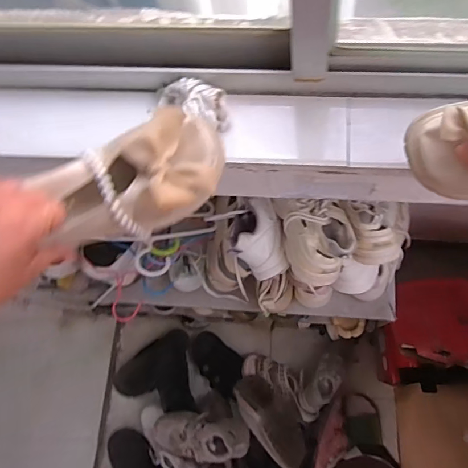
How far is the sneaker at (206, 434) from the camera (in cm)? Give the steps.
Edge pixels: (151, 436), (249, 440)
Actual span parallel to the image plane ~ 27.5 cm
Span in the image = sqrt((249 - 151)**2 + (440 - 436)**2) = 98 px
Focal length ~ 420 px
Distance = focal length * actual span / span in the image = 420 * 27.5 / 98 = 117.9 cm
